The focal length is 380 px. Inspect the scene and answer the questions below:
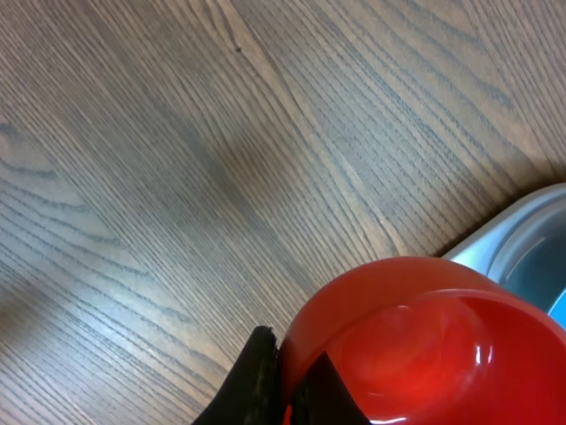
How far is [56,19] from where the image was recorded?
0.240 metres

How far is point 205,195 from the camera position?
27.0cm

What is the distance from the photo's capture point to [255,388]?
0.064 m

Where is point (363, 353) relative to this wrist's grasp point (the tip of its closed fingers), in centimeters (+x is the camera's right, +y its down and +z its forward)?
(2.0, 0.3, 0.5)

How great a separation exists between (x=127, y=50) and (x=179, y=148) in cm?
6.9

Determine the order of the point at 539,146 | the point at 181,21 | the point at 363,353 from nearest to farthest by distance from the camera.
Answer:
the point at 363,353, the point at 181,21, the point at 539,146

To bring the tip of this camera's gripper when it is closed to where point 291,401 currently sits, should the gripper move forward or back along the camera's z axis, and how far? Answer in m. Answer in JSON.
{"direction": "back", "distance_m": 0.025}

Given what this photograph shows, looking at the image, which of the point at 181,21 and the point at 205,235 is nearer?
the point at 181,21

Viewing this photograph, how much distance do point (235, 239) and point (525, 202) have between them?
0.207 metres

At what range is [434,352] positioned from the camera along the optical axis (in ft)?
0.338

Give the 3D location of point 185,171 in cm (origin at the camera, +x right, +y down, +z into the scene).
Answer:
(-6.7, -2.8, 26.6)

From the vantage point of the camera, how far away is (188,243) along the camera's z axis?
0.914ft

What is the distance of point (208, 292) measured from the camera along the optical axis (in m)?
0.288

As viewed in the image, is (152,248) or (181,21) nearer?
(181,21)

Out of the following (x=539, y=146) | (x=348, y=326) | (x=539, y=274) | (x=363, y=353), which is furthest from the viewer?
(x=539, y=146)

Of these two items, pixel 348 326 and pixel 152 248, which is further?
pixel 152 248

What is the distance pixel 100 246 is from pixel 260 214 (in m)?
0.117

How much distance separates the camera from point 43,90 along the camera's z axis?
0.820 feet

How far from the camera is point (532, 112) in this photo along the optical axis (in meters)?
0.266

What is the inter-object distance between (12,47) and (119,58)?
0.217 ft

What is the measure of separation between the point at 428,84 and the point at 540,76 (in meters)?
0.080

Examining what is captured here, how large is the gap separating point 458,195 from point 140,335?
0.261 metres

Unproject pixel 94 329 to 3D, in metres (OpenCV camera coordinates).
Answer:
(-0.143, 0.089, 0.293)

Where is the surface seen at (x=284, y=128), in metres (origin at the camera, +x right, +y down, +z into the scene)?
(0.001, -0.057, 0.261)

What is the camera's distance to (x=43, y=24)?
0.241 metres

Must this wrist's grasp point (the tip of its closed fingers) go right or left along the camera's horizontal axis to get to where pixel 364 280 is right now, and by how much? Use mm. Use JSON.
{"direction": "right", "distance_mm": 17}

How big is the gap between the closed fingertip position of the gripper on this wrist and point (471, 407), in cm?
5.7
